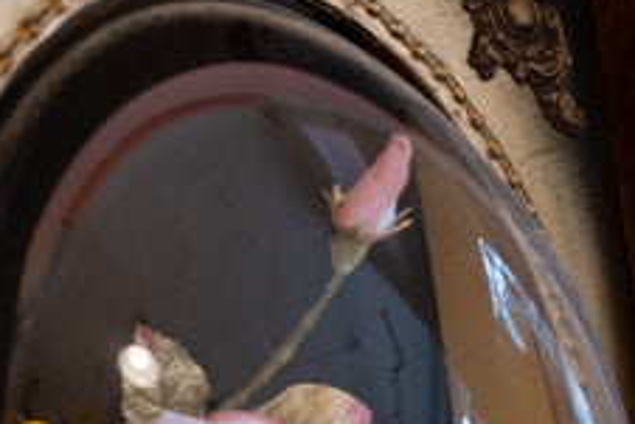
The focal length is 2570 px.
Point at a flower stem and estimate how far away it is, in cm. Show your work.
Location: (287, 343)
Edges: (226, 408), (347, 270)
Apparent span = sqrt((347 - 226)^2 + (408 - 270)^2) = 184 px
True span ≈ 4.4 cm
Depth = focal length * true span / apparent span = 2570 * 4.4 / 184 = 61.5 cm
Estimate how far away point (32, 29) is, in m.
0.62
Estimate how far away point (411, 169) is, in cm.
67.2
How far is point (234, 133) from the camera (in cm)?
63.5
